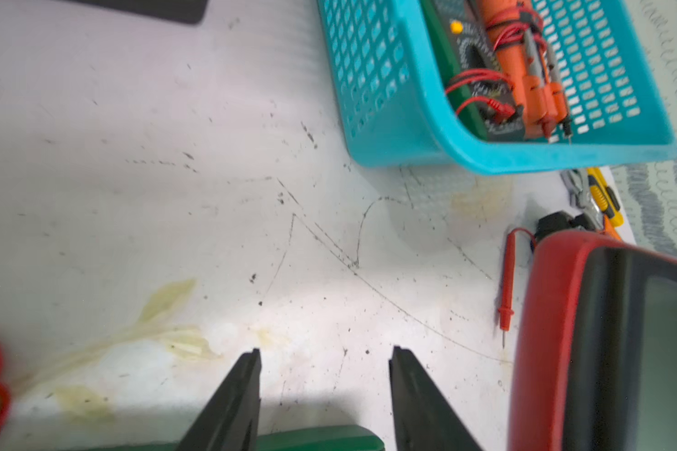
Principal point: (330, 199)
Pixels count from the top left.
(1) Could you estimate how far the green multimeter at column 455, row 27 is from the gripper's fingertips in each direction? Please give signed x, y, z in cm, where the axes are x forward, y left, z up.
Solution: (18.2, -11.6, 19.3)
